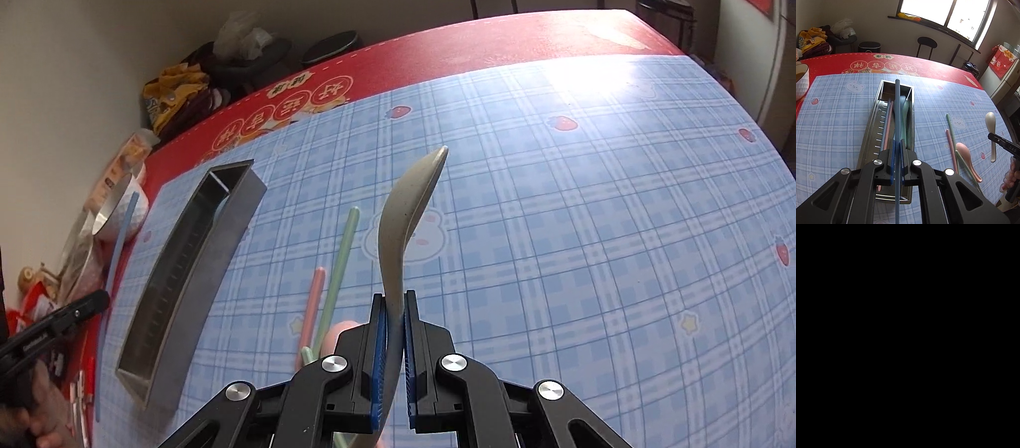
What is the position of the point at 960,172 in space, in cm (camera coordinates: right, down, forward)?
(14.3, 15.6, 22.2)

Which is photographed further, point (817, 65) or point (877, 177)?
point (817, 65)

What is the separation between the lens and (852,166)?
0.169m

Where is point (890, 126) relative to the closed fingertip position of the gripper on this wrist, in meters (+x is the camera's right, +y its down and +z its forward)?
(-0.027, -0.003, 0.119)

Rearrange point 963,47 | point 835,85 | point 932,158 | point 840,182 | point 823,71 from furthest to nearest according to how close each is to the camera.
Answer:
1. point 963,47
2. point 823,71
3. point 835,85
4. point 932,158
5. point 840,182

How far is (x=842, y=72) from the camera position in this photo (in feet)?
1.053

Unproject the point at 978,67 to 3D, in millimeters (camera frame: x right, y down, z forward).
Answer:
(1394, -862, 1595)

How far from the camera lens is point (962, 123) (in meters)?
0.333

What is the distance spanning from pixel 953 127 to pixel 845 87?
0.357m

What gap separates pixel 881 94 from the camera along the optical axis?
29.2 cm

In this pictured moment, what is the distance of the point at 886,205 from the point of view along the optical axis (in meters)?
0.141

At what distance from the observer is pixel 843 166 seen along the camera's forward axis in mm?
161

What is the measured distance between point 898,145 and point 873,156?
0.118 metres

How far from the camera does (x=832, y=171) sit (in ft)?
0.476

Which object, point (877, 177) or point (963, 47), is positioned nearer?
point (877, 177)

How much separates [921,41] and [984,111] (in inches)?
40.68

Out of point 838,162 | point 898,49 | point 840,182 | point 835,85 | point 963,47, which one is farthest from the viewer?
point 963,47

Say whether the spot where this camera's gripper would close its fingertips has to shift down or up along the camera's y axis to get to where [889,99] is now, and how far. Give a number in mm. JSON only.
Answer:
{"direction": "up", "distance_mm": 72}

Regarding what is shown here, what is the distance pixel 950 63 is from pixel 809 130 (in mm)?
1764

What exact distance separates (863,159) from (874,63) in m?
0.387

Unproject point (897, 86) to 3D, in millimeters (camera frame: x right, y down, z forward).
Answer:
(-14, -34, 137)

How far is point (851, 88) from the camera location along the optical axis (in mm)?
286

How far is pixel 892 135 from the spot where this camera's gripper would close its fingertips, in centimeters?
11.0

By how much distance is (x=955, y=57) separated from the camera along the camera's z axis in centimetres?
136.3

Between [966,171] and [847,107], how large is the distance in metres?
0.368

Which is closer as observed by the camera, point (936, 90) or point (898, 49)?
point (936, 90)

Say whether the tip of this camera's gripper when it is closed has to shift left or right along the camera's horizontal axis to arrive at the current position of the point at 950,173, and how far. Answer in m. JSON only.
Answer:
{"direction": "right", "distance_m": 0.044}
